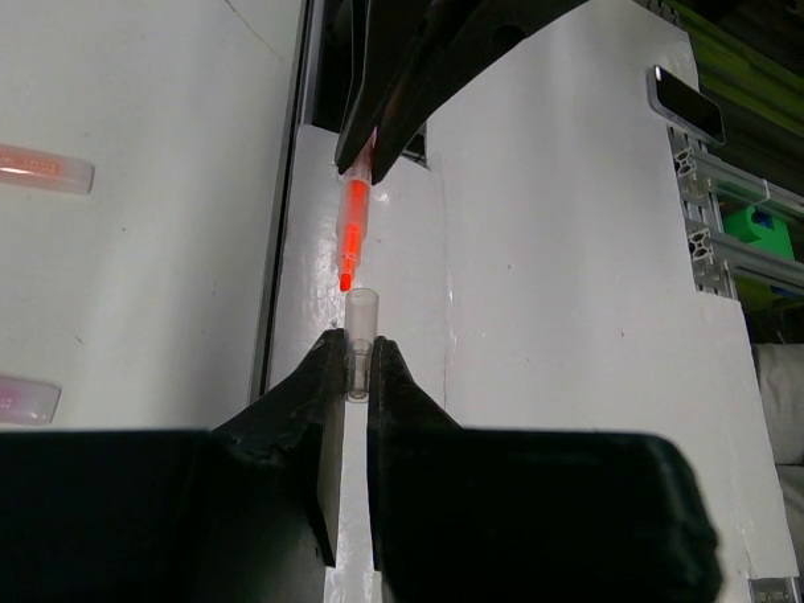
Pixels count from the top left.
In this image, is the orange pen at (352,222) less than 0.9 inches from the tips of the fingers? Yes or no?

no

